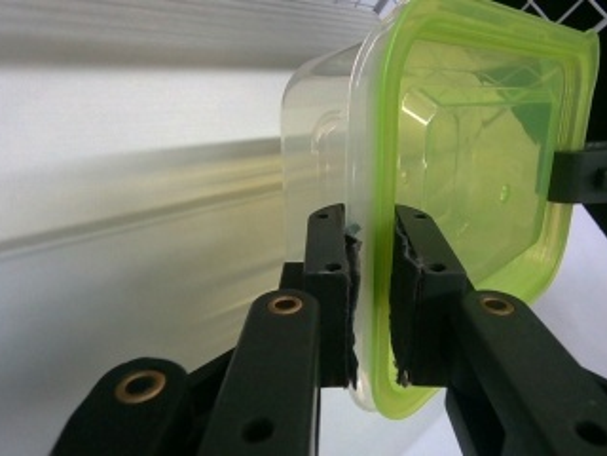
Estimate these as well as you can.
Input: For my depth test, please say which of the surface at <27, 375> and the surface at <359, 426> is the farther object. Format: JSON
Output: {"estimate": "surface at <359, 426>"}
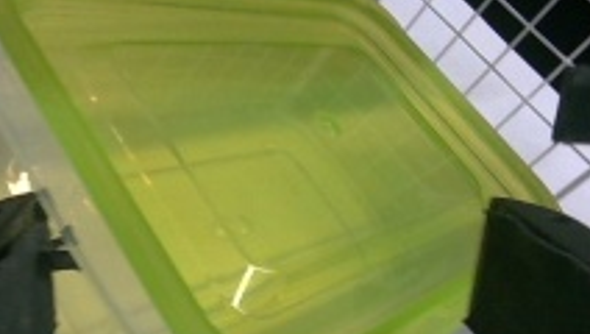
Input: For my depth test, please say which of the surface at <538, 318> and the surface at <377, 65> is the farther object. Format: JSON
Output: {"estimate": "surface at <377, 65>"}
